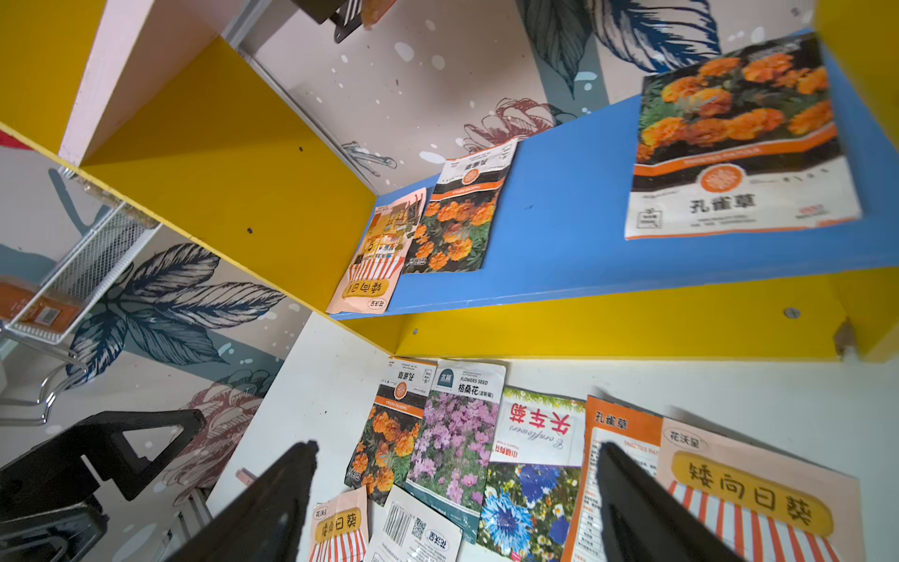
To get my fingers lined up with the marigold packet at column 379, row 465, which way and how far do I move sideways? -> left: 3.9 in
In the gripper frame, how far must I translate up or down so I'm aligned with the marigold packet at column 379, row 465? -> down: 12.4 in
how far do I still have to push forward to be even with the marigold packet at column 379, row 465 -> 8.4 in
